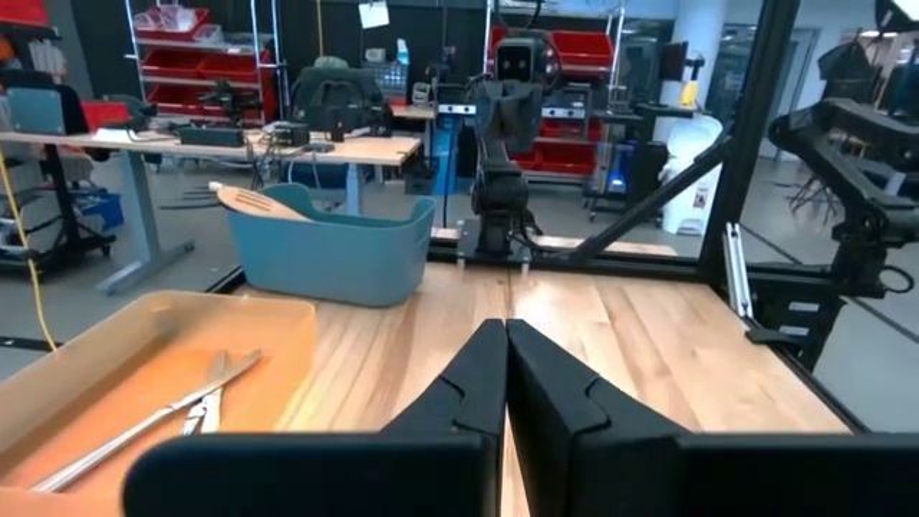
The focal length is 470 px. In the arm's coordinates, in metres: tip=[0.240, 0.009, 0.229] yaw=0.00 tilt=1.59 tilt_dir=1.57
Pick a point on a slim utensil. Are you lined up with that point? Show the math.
Slim utensil: at (68, 474)
Spot straight below the gripper: below the image
Gap right in the image ≈ -0.293 m
Gap up in the image ≈ 0.178 m
Image right, in the arm's axes = (cos(yaw), sin(yaw)) = (cos(0.00), sin(0.00)) = (1.000, 0.000)
Image up, in the arm's axes = (-sin(yaw), cos(yaw)) = (0.000, 1.000)
Move = gap right × image right + gap up × image up = -0.293 × (1.000, 0.000) + 0.178 × (0.000, 1.000) = (-0.293, 0.178) m
Goal = tip + move = (0.240, 0.009) + (-0.293, 0.178) = (-0.053, 0.187) m
Distance to move = √((-0.293)² + 0.178²) = 0.343 m
Lined up (within 0.02 m)? 0.343 ≥ 0.02, so no
